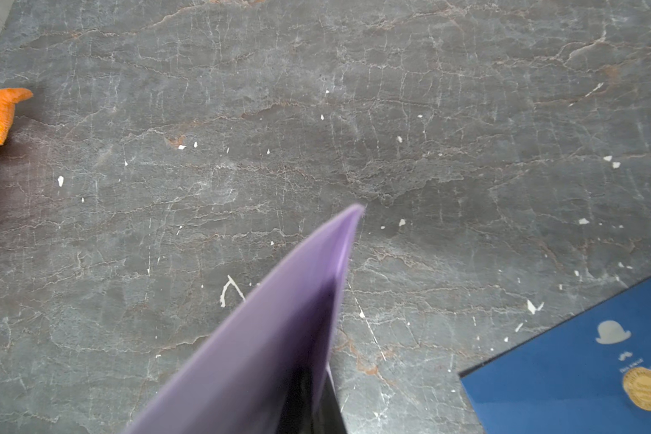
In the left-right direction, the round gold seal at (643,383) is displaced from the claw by 22.7 cm to the right.
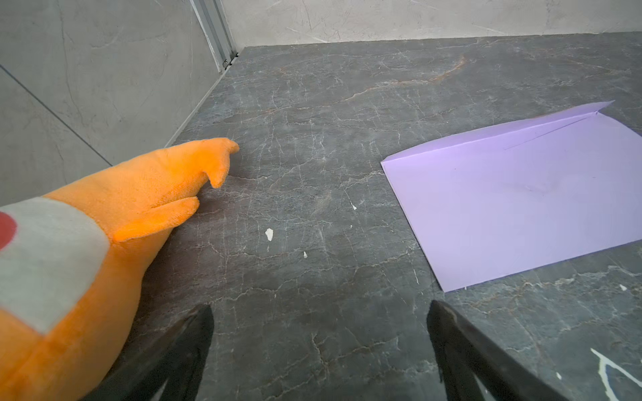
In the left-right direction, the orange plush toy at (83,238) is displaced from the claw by 12.7 cm to the left.
